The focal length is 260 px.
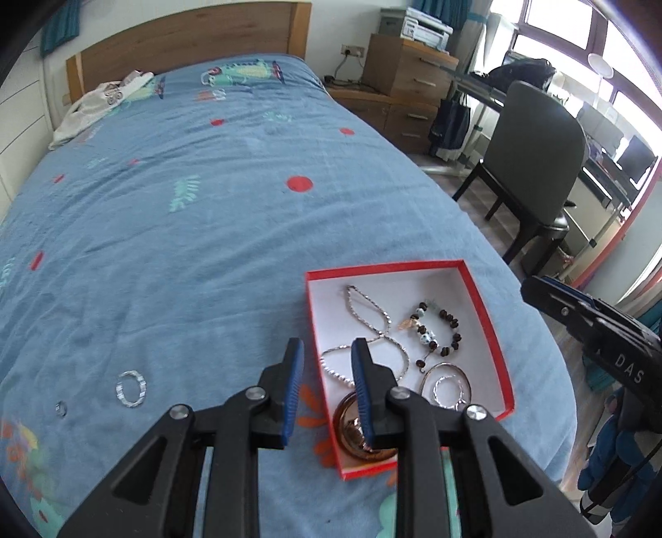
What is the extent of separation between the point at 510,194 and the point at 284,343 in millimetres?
971

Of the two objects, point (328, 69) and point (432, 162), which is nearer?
point (328, 69)

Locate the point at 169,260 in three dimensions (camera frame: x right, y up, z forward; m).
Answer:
(-0.205, 0.024, 0.282)

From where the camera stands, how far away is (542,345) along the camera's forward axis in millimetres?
285

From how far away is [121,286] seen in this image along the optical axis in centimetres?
24.7

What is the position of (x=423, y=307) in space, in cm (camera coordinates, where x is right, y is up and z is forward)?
(11.4, -3.4, 28.9)

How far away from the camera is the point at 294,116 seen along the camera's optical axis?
2.032ft

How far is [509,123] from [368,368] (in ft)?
3.426

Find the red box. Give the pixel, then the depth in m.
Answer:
(489,332), 0.250 m

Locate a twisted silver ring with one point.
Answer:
(131, 387)

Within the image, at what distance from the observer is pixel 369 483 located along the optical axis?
18.2cm

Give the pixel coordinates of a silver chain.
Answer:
[370,308]

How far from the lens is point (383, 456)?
18.5 cm

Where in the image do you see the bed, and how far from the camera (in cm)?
(206, 231), 31.9 cm

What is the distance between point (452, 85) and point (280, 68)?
3.871ft

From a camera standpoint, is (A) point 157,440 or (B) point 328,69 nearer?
(A) point 157,440

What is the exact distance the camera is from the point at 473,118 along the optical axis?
1.272 m

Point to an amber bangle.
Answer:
(351, 431)

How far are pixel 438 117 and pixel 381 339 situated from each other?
1.565 metres

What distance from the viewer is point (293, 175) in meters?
0.424

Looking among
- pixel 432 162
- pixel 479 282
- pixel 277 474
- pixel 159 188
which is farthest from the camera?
pixel 432 162

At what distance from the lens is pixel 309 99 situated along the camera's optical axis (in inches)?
29.96

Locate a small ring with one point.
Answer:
[61,409]
